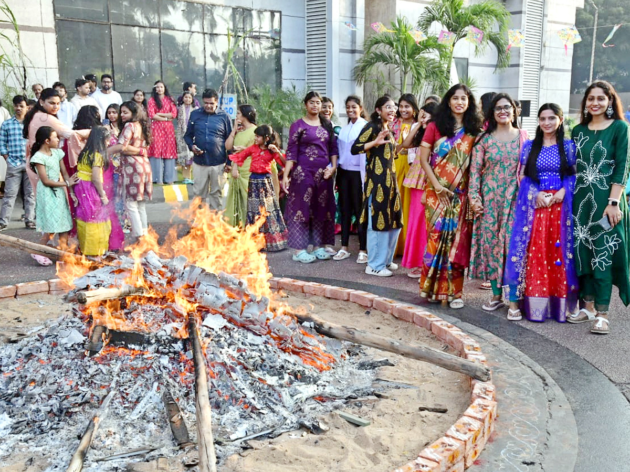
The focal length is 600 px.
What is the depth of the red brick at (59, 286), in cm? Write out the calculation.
Edges: (48, 288), (71, 288)
Physical size ≈ 24.0 cm
Size in the image = 71 - 48 = 23 px
Depth = focal length * physical size / size in the image = 600 * 24.0 / 23 = 626.1 cm
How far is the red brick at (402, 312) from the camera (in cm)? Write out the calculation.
Edges: (393, 308), (414, 312)
Physical size ≈ 20.4 cm
Size in the image = sqrt((414 - 393)^2 + (312 - 308)^2) = 21 px
Depth = focal length * physical size / size in the image = 600 * 20.4 / 21 = 582.9 cm
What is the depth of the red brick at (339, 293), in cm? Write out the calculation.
Edges: (325, 291), (349, 295)
Physical size ≈ 25.5 cm
Size in the image = sqrt((349 - 325)^2 + (295 - 291)^2) = 24 px
Depth = focal length * physical size / size in the image = 600 * 25.5 / 24 = 637.5 cm
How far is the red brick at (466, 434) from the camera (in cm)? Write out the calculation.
Edges: (457, 421), (478, 455)
Physical size ≈ 22.5 cm
Size in the image = sqrt((478 - 457)^2 + (455 - 421)^2) = 40 px
Depth = focal length * physical size / size in the image = 600 * 22.5 / 40 = 337.5 cm
